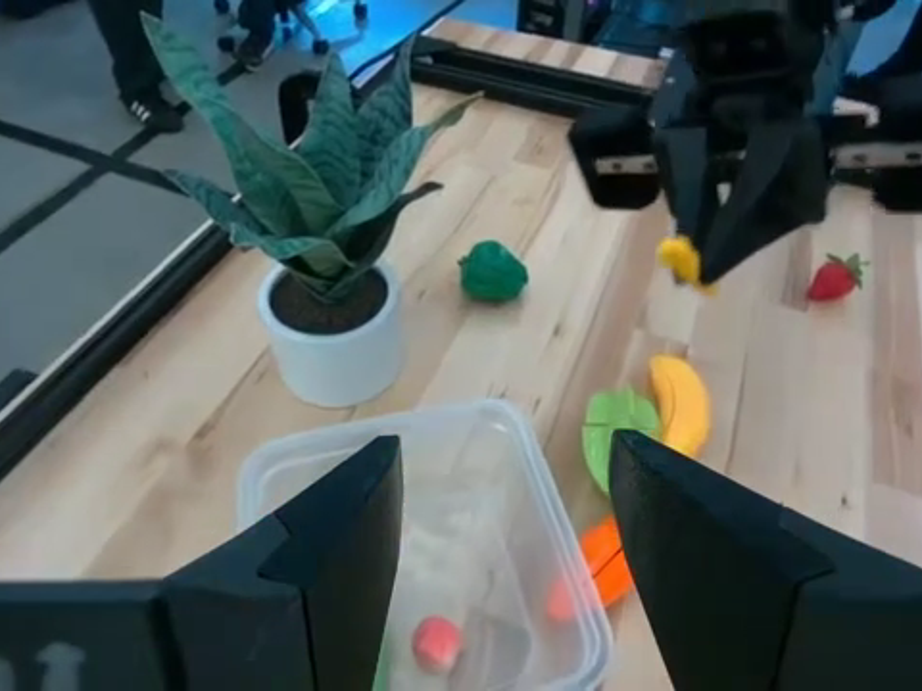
Need the left-right offset of the small pink round toy near (436, 634) wrt the fingertips. -> 16 mm left.
Is the gripper going to be short of the small pink round toy near (436, 634) even after moving 71 mm in the direction it points? -> Yep.
vertical offset of the small pink round toy near (436, 634) from the tool axis in the end effector's frame? -> 205 mm down.
